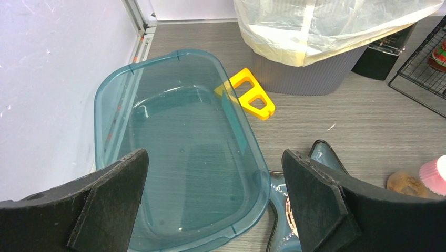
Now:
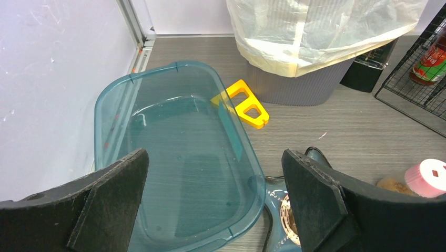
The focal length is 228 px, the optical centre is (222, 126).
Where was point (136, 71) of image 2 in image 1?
[137, 60]
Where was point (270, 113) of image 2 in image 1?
[276, 103]
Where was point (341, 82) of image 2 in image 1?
[353, 70]
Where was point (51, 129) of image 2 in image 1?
[51, 123]
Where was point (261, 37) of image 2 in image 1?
[266, 23]
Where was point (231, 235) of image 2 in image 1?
[234, 233]
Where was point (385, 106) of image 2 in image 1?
[399, 95]
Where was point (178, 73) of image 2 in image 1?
[180, 62]
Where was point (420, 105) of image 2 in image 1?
[439, 94]
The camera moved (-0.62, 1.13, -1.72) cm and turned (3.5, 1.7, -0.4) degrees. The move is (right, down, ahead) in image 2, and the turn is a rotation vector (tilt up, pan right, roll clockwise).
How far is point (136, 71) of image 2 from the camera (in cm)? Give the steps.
Match in image 1: (137, 60)
Lens distortion: small
Corrected for the turn = (137, 60) rotated by (-3.5, -1.7, 0.4) degrees = (131, 74)
Parallax in x = 131 - 136 = -5 px, too small to triangulate
Depth by eye ≈ 62.7 cm
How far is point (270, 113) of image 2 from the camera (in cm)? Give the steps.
Match in image 1: (276, 103)
Lens distortion: small
Corrected for the turn = (276, 103) rotated by (-3.5, -1.7, 0.4) degrees = (269, 117)
Parallax in y = 117 - 113 = 4 px, too small to triangulate
Depth by eye ≈ 50.8 cm
